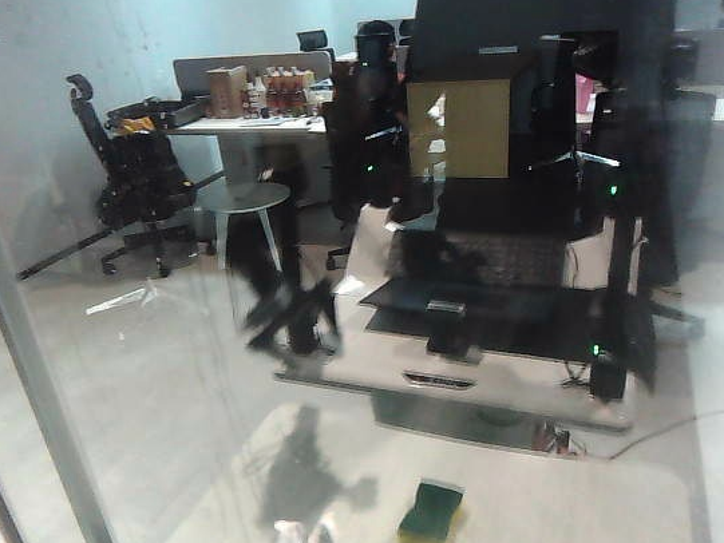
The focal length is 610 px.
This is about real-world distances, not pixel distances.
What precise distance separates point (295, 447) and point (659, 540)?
0.595m

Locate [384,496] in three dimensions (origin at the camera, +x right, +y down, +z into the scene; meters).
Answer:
(0.036, 0.359, 0.961)

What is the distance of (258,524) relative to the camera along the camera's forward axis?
36.60 inches

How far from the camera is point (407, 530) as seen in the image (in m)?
0.876

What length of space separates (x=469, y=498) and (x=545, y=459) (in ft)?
0.518

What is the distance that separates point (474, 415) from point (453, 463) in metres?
0.136

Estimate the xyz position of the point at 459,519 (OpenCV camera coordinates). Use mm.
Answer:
(147, 373, 905)

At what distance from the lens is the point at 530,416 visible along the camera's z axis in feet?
3.574

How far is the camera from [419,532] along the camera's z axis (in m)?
0.872

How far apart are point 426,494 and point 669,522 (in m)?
0.353

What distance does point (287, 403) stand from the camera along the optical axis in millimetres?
1212

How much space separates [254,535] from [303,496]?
0.326 feet

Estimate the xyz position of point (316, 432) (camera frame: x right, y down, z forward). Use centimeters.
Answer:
(-8.4, 29.9, 112.1)

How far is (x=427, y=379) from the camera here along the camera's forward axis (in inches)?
47.22

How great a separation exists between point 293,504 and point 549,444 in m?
0.445

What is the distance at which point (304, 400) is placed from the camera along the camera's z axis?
1.216m

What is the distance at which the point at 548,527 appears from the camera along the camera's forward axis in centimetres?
87.9

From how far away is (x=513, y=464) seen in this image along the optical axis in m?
1.003
